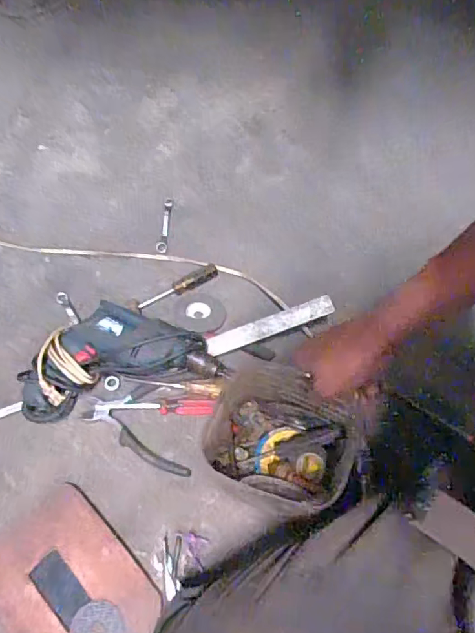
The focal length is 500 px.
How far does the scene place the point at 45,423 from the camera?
2.253ft

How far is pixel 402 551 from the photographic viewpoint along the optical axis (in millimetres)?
381

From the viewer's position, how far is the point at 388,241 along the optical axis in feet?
2.646

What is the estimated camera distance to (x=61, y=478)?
659mm

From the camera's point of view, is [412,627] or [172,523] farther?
[172,523]

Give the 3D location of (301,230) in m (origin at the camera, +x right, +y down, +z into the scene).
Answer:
(0.108, -0.148, 0.855)

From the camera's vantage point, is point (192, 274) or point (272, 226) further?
point (272, 226)

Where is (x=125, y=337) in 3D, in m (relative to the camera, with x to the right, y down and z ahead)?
(-0.155, 0.029, 0.683)

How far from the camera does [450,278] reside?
0.448 metres

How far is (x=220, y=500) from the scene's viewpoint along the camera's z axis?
2.127ft

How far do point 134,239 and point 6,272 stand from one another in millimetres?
214

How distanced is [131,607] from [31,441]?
9.95 inches

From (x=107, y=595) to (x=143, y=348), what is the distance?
30.8 centimetres

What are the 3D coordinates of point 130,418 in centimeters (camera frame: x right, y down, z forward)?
(-15.1, 14.3, 69.3)

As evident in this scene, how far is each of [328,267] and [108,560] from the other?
559 mm

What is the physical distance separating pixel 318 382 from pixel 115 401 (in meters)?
0.312

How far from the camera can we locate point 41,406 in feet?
2.239

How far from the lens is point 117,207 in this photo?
2.806ft

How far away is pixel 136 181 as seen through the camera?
34.33 inches

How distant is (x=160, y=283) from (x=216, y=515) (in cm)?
36.2

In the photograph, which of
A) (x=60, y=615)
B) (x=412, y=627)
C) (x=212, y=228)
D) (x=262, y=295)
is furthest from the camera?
(x=212, y=228)

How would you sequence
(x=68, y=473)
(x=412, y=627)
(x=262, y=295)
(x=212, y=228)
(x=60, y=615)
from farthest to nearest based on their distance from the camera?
1. (x=212, y=228)
2. (x=262, y=295)
3. (x=68, y=473)
4. (x=60, y=615)
5. (x=412, y=627)
